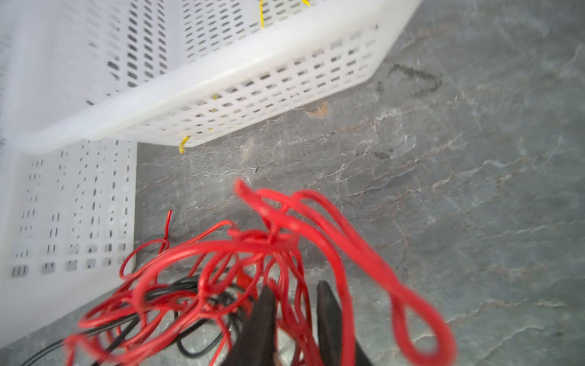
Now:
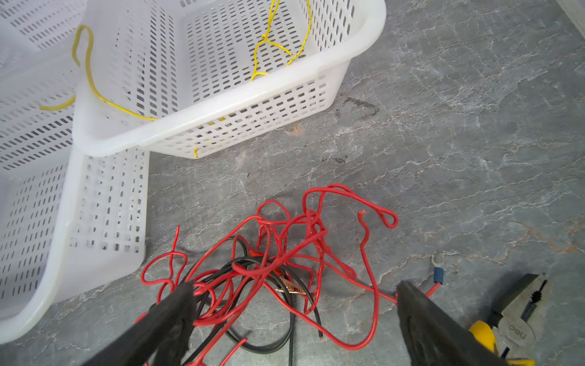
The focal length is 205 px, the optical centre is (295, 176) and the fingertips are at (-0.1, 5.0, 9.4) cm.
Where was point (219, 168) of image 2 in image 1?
[221, 159]
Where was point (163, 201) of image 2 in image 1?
[154, 197]
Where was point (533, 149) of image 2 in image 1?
out of view
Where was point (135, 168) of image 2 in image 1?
[115, 157]
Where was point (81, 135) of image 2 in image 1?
[13, 118]
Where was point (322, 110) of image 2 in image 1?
[359, 82]
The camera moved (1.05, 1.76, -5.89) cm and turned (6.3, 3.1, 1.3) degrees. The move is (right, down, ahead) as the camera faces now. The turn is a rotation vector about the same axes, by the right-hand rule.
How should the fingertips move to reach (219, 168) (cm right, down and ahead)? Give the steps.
In image 1: (221, 159)
Lens distortion: small
With the camera's turn undone = (221, 159) rotated by (-6.3, -3.1, -1.3) degrees = (208, 183)
Parallax in y = 183 - 168 = 15 px
Pixels from centre = 183 - 176 = 7 px
Depth = (focal length * move down - pixels from centre * move ahead) / parallax = (205 * 1.76 - 7 * (-5.89)) / 15 = (360.8 - (-41.23)) / 15 = 402.03 / 15 = 26.8 cm
Right of the camera = (x - centre x) * depth / focal length = (219 - 295) * 26.8 / 205 = -9.9 cm
Down from the camera = (y - centre y) * depth / focal length = (168 - 176) * 26.8 / 205 = -1.0 cm
Offset = (right, down, depth) - fingertips = (-9.9, -1.0, 26.8) - (-0.1, 5.0, 9.4) = (-9.8, -6.0, 17.4) cm
Would closing now pinch that exact spot? no
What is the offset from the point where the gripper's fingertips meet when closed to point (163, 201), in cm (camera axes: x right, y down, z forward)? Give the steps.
In image 1: (154, 197)
Lens distortion: small
With the camera's turn undone = (154, 197) rotated by (-6.3, -3.1, -1.3) degrees = (135, 225)
Parallax in x = 135 - 163 = -28 px
Pixels from centre = 135 - 295 = -160 px
Depth = (focal length * move right - pixels from centre * move ahead) / parallax = (205 * 1.05 - (-160) * (-5.89)) / (-28) = (215.25 - 942.4) / (-28) = -727.15 / (-28) = 26.0 cm
Right of the camera: about -16.8 cm
Down from the camera: about 3.0 cm
Offset = (right, down, depth) - fingertips = (-16.8, 3.0, 26.0) - (-0.1, 5.0, 9.4) = (-16.7, -2.0, 16.6) cm
Would closing now pinch that exact spot? no
